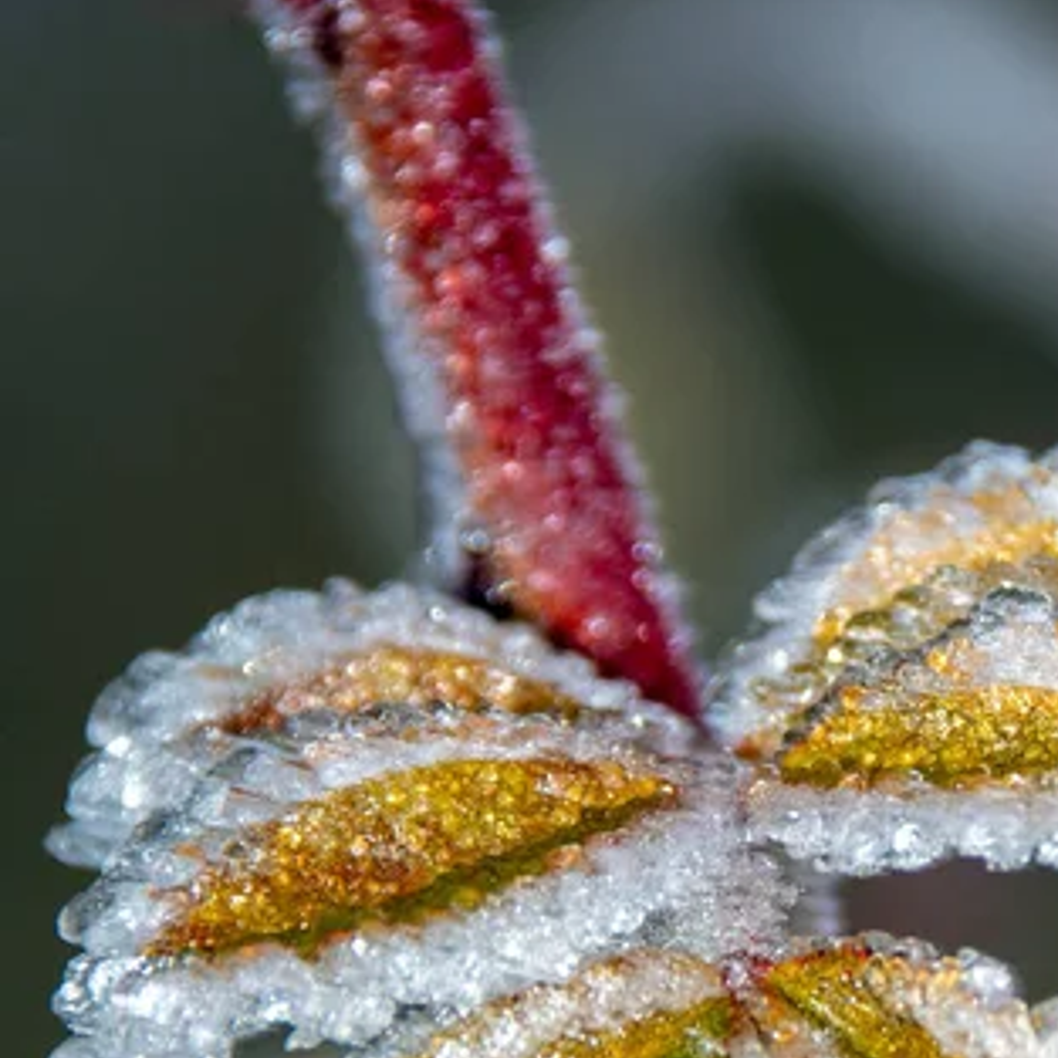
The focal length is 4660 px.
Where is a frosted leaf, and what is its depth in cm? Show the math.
Position in the image: (383, 883)
Edge pixels: (72, 971), (728, 802)
Apparent size = √((728 - 72)² + (971 - 802)²) = 677 px
Physical size ≈ 1.5 cm
Depth = focal length · physical size / apparent size = 4660 · 1.5 / 677 = 10.3 cm
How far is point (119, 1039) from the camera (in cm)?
10.3
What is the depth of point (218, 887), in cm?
10.3
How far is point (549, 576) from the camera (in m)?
0.111
